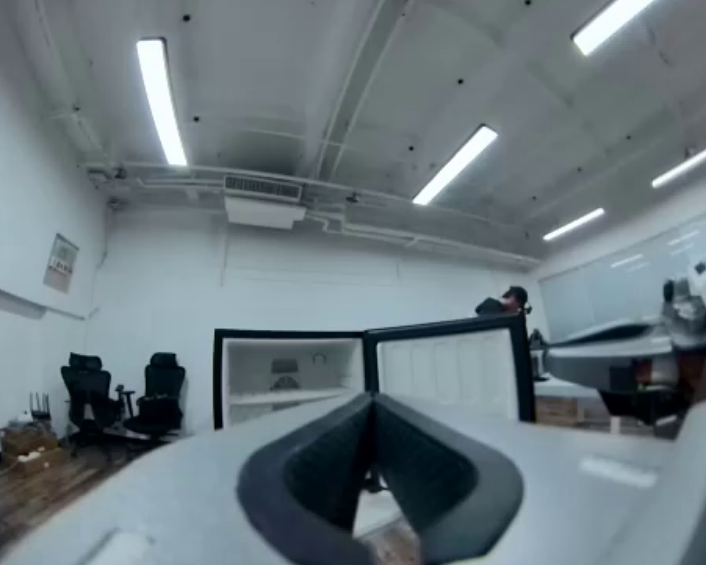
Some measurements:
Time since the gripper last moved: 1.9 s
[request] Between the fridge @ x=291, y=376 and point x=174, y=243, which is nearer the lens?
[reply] the fridge @ x=291, y=376
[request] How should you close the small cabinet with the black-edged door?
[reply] Push its door gently on the hinge
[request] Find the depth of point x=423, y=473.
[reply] 0.07 meters
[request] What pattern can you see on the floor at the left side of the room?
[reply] The floor has a dark brown wood-plank pattern.
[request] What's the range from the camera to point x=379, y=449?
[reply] 0.10 meters
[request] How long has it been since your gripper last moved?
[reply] 1.9 seconds
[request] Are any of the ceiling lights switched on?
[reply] Yes, the long ceiling lights are glowing white.
